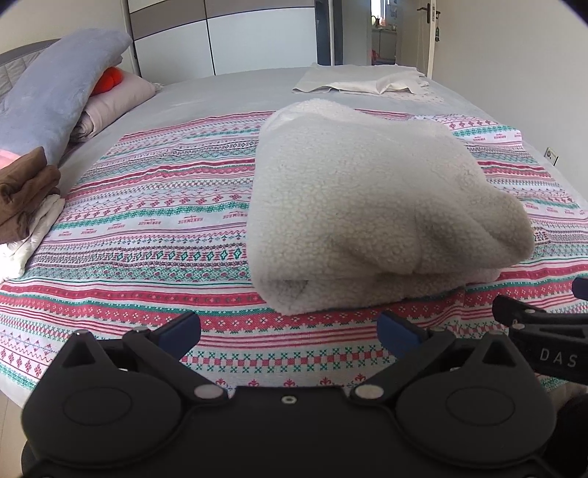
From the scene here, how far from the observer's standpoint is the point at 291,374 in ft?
0.719

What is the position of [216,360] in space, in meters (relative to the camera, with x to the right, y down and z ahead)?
(-0.064, 0.101, 0.230)

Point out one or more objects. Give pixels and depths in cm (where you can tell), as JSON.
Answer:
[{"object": "blue blanket", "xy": [55, 96]}, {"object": "cream fleece garment", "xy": [367, 205], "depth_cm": 20.5}, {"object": "grey bed", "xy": [228, 92], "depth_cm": 98.8}, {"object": "flat pale garment", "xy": [367, 81], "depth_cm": 85.9}]

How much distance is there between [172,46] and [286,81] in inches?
59.94

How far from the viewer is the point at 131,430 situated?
1.64 inches

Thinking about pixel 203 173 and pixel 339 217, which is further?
pixel 203 173

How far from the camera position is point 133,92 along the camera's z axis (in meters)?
0.945

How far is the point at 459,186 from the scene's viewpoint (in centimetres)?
22.6

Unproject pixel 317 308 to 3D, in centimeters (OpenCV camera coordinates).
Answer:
(2.8, 5.3, 24.5)

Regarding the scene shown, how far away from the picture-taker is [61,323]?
0.825 feet

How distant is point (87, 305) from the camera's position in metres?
0.272

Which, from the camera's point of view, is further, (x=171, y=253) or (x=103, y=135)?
(x=103, y=135)

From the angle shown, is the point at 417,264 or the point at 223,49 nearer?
the point at 417,264

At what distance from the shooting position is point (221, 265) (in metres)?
0.308

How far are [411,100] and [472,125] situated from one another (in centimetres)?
35.0

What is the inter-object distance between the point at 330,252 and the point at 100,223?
40.7cm

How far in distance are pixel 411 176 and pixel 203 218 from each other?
273 millimetres

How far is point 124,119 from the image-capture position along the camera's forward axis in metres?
0.941
